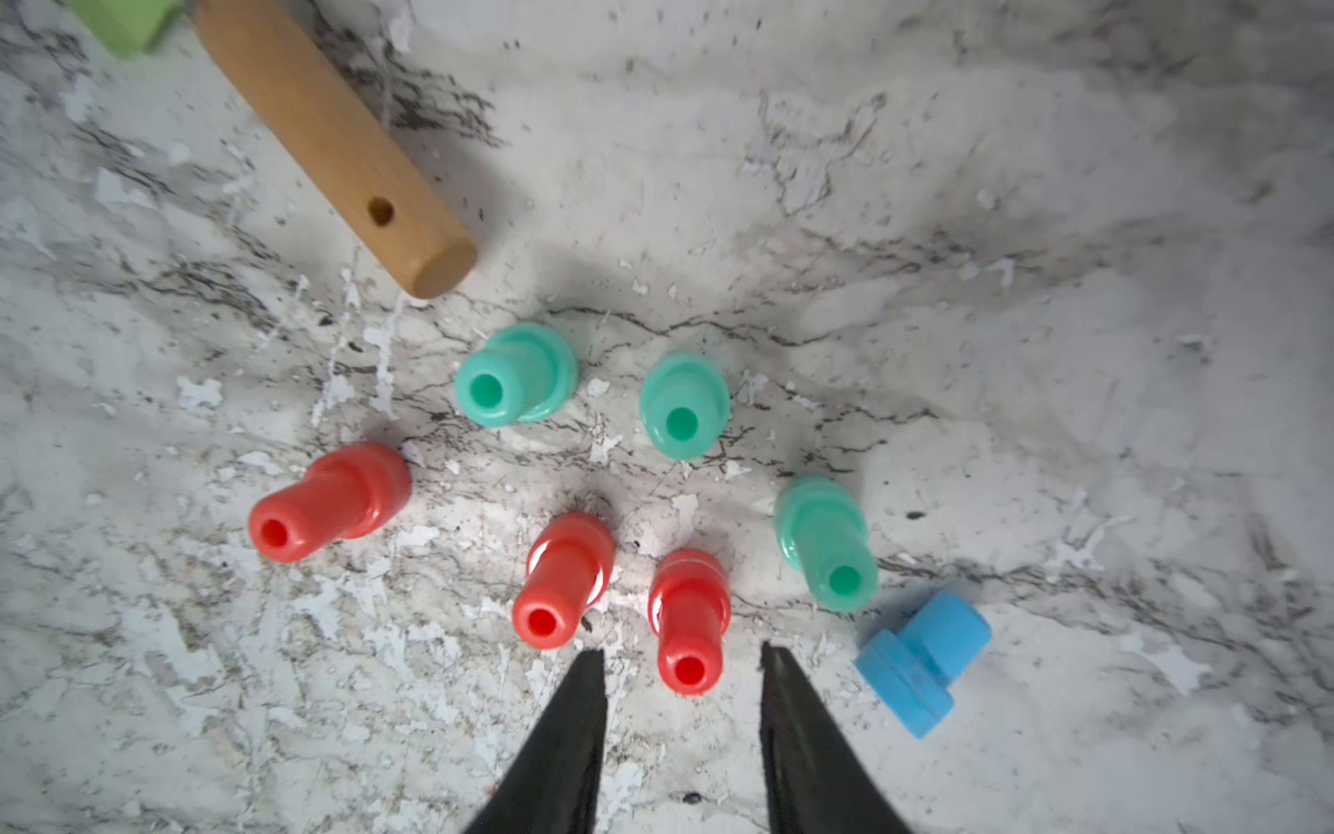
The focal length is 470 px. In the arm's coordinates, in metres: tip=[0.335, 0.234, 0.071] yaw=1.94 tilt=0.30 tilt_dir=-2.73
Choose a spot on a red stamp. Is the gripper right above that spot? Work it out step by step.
Red stamp: at (689, 620)
Where the gripper would land: (675, 552)
Gap right in the image ≈ 0.004 m
Gap up in the image ≈ -0.008 m
Image right, in the arm's axes = (cos(yaw), sin(yaw)) = (cos(1.94), sin(1.94)) = (-0.361, 0.933)
Image up, in the arm's axes = (-sin(yaw), cos(yaw)) = (-0.933, -0.361)
Move = gap right · image right + gap up · image up = 0.004 · (-0.361, 0.933) + (-0.008) · (-0.933, -0.361) = (0.006, 0.007) m
New position = tip + move = (0.335, 0.234) + (0.006, 0.007) = (0.341, 0.241) m
Distance to move = √(0.006² + 0.007²) = 0.009 m
Lined up (within 0.02 m)? 0.009 < 0.02, so yes
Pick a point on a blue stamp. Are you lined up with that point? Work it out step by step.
Blue stamp: at (925, 661)
Where the gripper would land: (675, 552)
Gap right in the image ≈ 0.077 m
Gap up in the image ≈ -0.026 m
Image right, in the arm's axes = (cos(yaw), sin(yaw)) = (cos(1.94), sin(1.94)) = (-0.361, 0.933)
Image up, in the arm's axes = (-sin(yaw), cos(yaw)) = (-0.933, -0.361)
Move = gap right · image right + gap up · image up = 0.077 · (-0.361, 0.933) + (-0.026) · (-0.933, -0.361) = (-0.004, 0.081) m
New position = tip + move = (0.335, 0.234) + (-0.004, 0.081) = (0.331, 0.315) m
Distance to move = √((-0.004)² + 0.081²) = 0.081 m
Lined up (within 0.02 m)? 0.081 ≥ 0.02, so no
